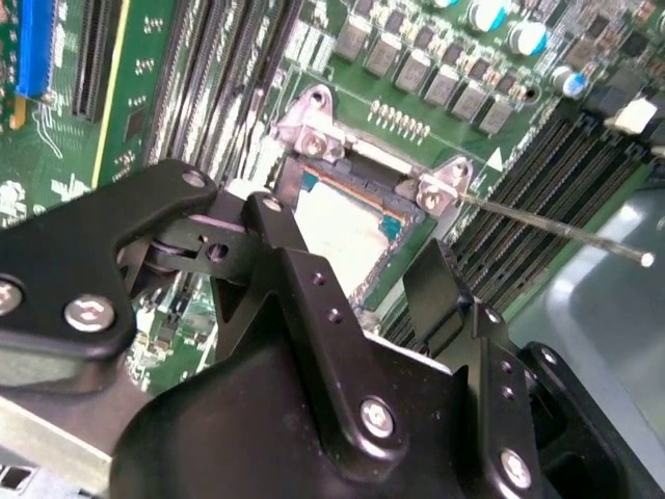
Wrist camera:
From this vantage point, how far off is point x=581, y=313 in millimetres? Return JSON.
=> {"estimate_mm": 160}
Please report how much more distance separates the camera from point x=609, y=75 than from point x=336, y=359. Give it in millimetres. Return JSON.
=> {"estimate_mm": 58}
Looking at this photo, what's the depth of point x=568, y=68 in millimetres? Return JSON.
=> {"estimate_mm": 129}
